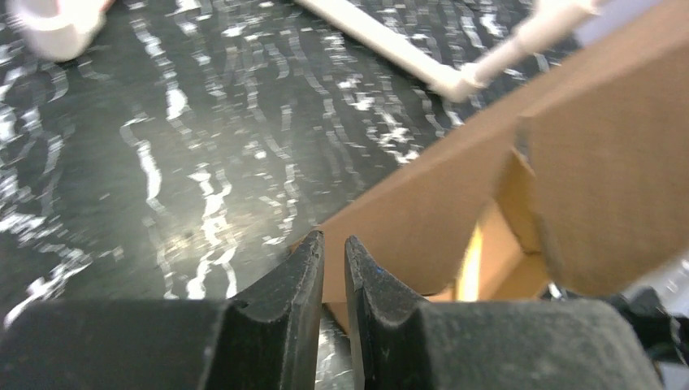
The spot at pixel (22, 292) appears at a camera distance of 0.231 m.
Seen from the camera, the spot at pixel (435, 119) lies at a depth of 0.436 m.
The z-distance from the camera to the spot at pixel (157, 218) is 0.277 m.
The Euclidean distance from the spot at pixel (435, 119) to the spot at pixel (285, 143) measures 0.202 m.
